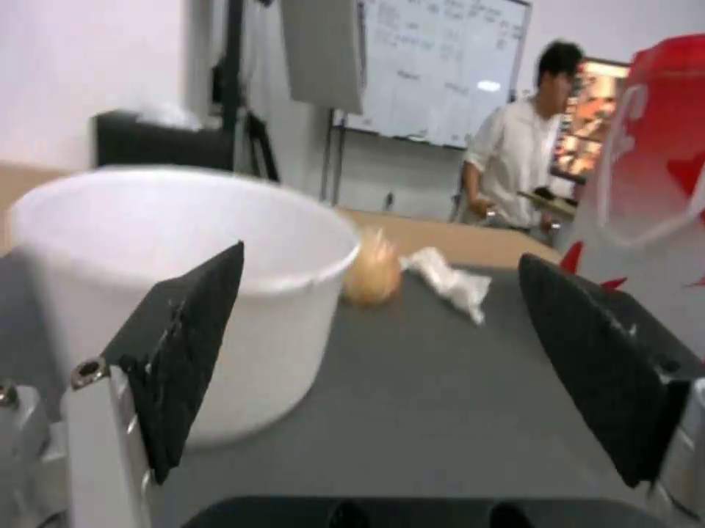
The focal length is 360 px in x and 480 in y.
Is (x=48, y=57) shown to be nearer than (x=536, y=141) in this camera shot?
Yes

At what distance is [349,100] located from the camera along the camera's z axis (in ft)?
5.64

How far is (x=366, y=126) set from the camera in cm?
281.9

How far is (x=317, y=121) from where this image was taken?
9.148ft

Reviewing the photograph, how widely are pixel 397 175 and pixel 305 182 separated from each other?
80.6 centimetres

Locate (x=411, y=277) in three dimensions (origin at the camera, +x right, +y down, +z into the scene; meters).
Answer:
(0.091, 0.016, 0.551)

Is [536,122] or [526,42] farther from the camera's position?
[526,42]

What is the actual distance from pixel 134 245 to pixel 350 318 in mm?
230

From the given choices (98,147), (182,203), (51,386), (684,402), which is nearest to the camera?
(684,402)

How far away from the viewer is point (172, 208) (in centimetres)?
34.9

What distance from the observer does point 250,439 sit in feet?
0.83

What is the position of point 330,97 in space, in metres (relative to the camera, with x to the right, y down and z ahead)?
(-0.112, -0.620, 1.776)

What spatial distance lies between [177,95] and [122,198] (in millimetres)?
420

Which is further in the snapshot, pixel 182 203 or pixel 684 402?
pixel 182 203

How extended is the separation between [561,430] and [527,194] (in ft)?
5.47

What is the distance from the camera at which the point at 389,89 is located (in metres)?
2.80

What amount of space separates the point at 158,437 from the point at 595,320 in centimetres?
10.6

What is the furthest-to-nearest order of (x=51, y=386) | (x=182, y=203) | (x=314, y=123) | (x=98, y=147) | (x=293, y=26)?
1. (x=314, y=123)
2. (x=293, y=26)
3. (x=98, y=147)
4. (x=182, y=203)
5. (x=51, y=386)

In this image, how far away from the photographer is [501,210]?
1.94 meters

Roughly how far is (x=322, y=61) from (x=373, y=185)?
4.769ft

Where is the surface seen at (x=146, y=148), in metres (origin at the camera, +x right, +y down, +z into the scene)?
(-0.319, -0.133, 0.548)

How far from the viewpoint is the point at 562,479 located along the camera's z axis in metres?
0.26

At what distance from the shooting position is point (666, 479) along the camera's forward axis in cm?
7.3
